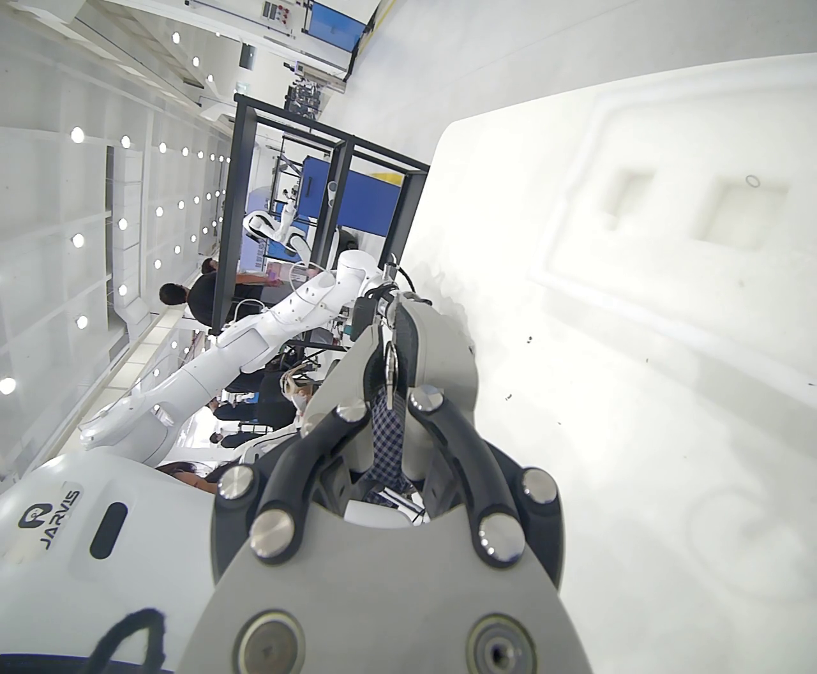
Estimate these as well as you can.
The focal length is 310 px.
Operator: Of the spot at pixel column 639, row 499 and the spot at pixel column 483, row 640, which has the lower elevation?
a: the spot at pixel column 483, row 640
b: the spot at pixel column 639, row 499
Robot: b: the spot at pixel column 639, row 499
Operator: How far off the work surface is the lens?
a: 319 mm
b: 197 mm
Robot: a: 319 mm
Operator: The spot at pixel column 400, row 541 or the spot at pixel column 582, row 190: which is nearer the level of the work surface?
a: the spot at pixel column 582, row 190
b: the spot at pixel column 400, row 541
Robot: a: the spot at pixel column 582, row 190
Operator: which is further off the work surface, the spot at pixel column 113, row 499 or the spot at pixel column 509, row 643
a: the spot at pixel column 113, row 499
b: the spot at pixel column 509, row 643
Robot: a: the spot at pixel column 113, row 499
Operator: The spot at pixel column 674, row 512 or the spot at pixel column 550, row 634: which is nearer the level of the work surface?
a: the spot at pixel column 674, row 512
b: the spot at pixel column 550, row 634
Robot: a: the spot at pixel column 674, row 512
